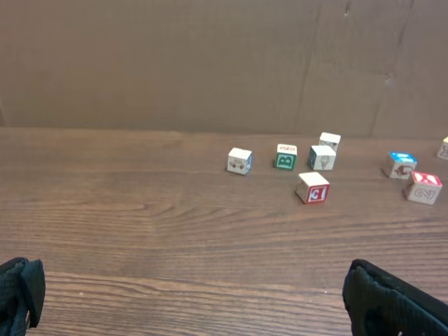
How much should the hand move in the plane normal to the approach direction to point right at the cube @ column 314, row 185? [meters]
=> 0.170 m to the right and 0.121 m down
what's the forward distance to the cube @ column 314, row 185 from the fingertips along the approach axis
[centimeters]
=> 27.5 cm
